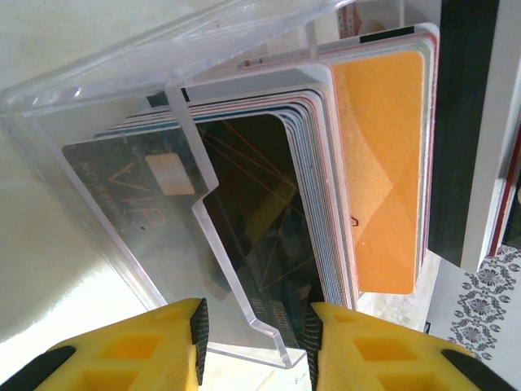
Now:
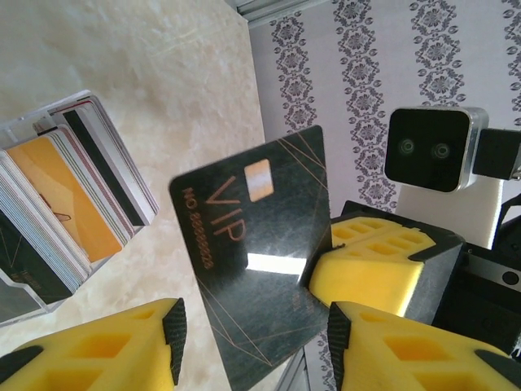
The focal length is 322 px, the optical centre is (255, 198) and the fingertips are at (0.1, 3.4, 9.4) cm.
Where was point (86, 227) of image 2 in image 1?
[375, 247]
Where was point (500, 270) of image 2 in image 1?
out of view
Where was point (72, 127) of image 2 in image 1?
[441, 36]
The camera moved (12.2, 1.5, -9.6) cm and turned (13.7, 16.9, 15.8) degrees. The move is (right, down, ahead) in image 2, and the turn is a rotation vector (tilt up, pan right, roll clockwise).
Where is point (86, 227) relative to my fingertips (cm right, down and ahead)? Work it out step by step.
In image 1: (375, 247)
Lens distortion: small
Corrected for the turn = (375, 247) rotated by (-13.7, -16.9, -15.8) degrees = (298, 301)
Shift in x = 298 - 86 = 212 px
Pixels from centre = 298 - 255 = 43 px
Depth = (focal length * move right - pixels from centre * move ahead) / shift = (322 * 12.2 - 43 * (-9.6)) / 212 = (3928.4 - (-412.8)) / 212 = 4341.2 / 212 = 20.5 cm
Right of the camera = (x - centre x) * depth / focal length = (86 - 255) * 20.5 / 322 = -10.8 cm
Down from the camera = (y - centre y) * depth / focal length = (227 - 198) * 20.5 / 322 = 1.8 cm
Offset = (right, down, depth) - fingertips = (-10.8, 1.8, 20.5) - (0.1, 3.4, 9.4) = (-10.9, -1.6, 11.1) cm
Between the fingers? no
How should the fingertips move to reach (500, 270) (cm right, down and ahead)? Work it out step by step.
In image 1: out of view, so can't triangulate
Estimated depth: about 14.7 cm
Right of the camera: about 11.4 cm
Down from the camera: about 3.3 cm
Offset = (right, down, depth) - fingertips = (11.4, 3.3, 14.7) - (0.1, 3.4, 9.4) = (11.3, -0.1, 5.3) cm
Between the fingers? no
